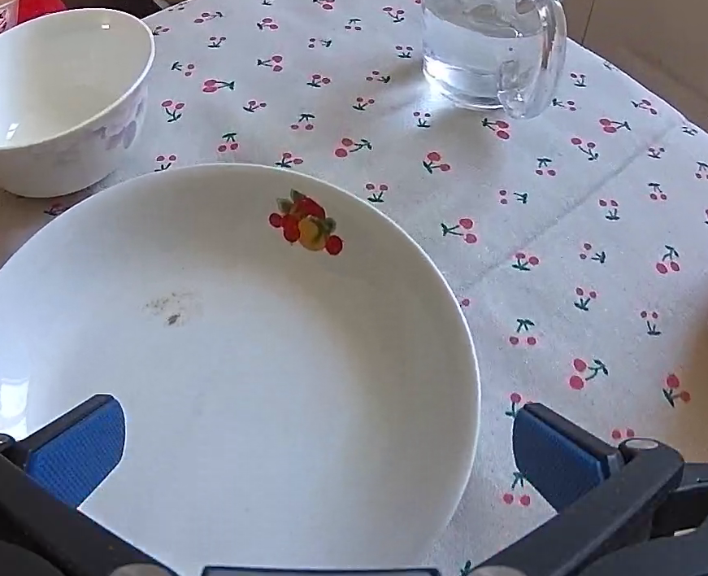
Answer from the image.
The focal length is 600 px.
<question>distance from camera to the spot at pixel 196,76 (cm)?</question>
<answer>32.0 cm</answer>
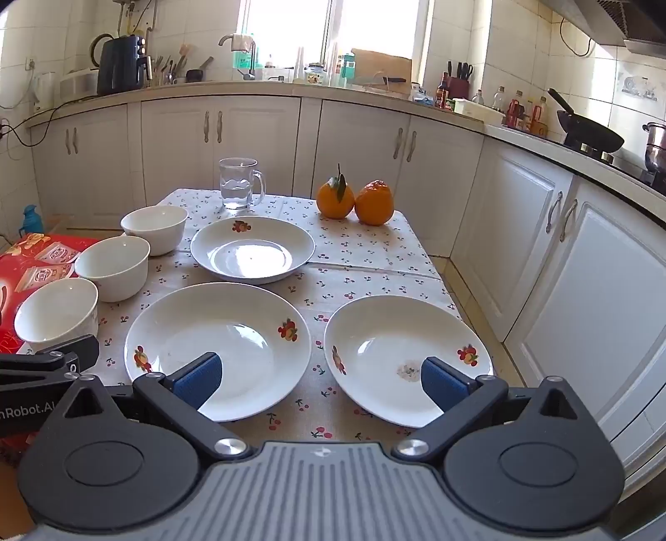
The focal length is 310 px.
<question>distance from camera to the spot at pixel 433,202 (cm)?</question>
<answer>138.1 cm</answer>
